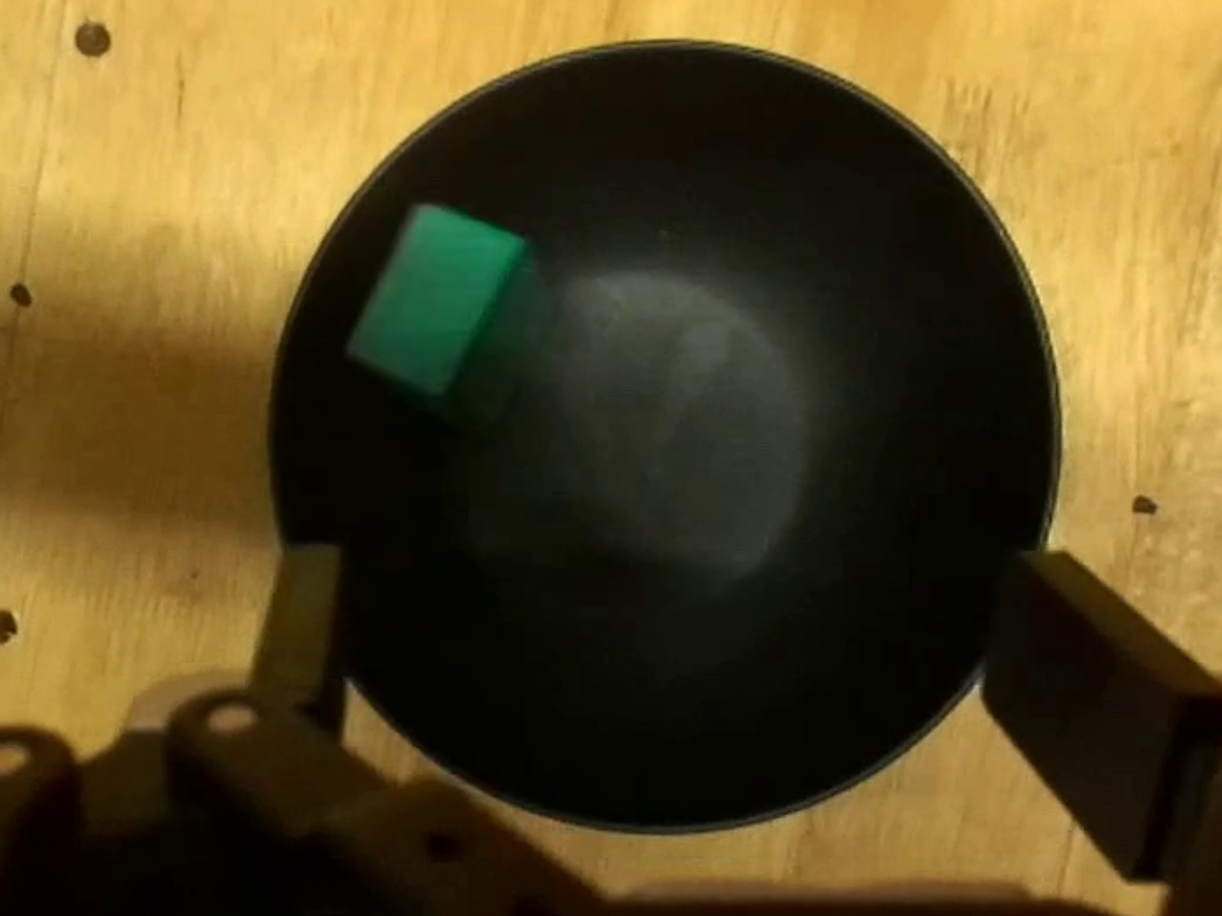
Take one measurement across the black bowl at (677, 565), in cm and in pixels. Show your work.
Actual size ≈ 16.7 cm
Edges: (498, 80), (838, 787)
Size in the image = √((838 − 498)² + (787 − 80)²) = 785 px
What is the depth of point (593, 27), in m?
0.346
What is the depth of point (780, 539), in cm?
33.3
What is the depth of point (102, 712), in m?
0.356
